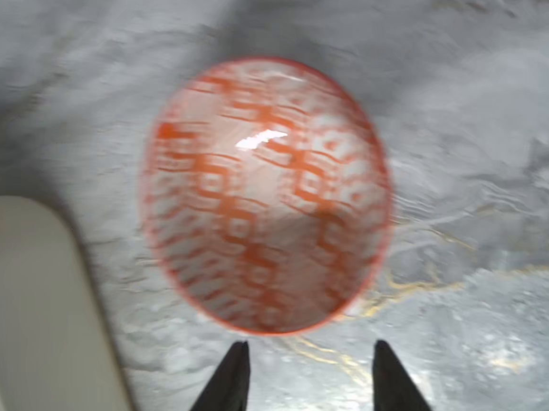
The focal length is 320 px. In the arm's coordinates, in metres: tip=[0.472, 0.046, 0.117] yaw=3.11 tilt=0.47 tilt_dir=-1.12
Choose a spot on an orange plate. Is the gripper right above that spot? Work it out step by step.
Orange plate: at (266, 191)
Going straight down, the gripper lands at: (333, 283)
Offset right in the image ≈ -0.047 m
Offset up in the image ≈ 0.038 m
Image right, in the arm's axes = (cos(yaw), sin(yaw)) = (cos(3.11), sin(3.11)) = (-1.000, 0.032)
Image up, in the arm's axes = (-sin(yaw), cos(yaw)) = (-0.032, -1.000)
Move = offset right × image right + offset up × image up = -0.047 × (-1.000, 0.032) + 0.038 × (-0.032, -1.000) = (0.046, -0.040) m
New position = tip + move = (0.472, 0.046) + (0.046, -0.040) = (0.518, 0.006) m
Length of the move = √(0.046² + (-0.040)²) = 0.061 m
Lined up (within 0.02 m)? 0.061 ≥ 0.02, so no
